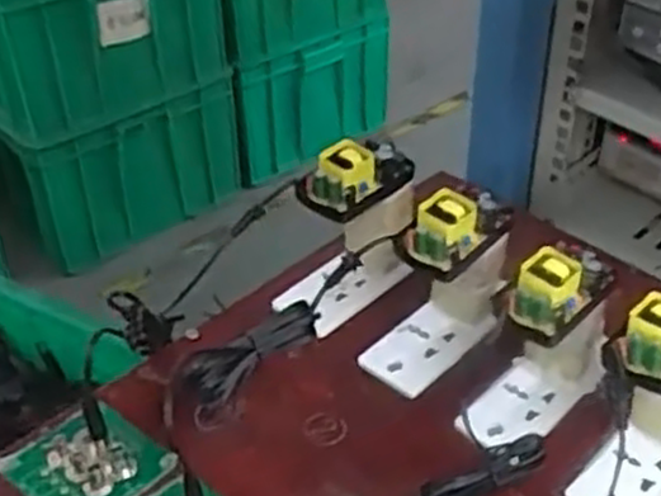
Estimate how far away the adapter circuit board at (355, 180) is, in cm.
56.9
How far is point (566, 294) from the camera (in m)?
0.483
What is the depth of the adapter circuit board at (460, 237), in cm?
53.2
